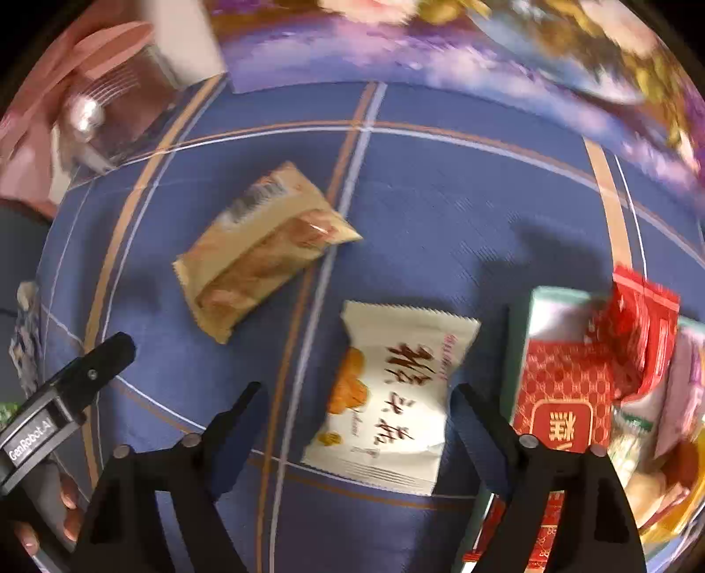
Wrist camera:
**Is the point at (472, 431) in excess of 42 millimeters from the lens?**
yes

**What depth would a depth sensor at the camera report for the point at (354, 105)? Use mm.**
Depth: 172 millimeters.

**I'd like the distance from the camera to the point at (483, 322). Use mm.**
132 millimeters.

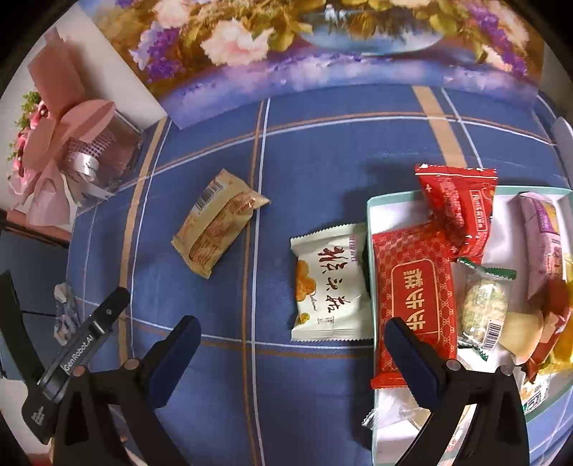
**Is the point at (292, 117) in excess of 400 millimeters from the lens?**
no

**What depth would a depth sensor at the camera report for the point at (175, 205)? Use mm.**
Depth: 254 millimeters.

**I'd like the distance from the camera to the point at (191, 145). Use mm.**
272 millimeters.

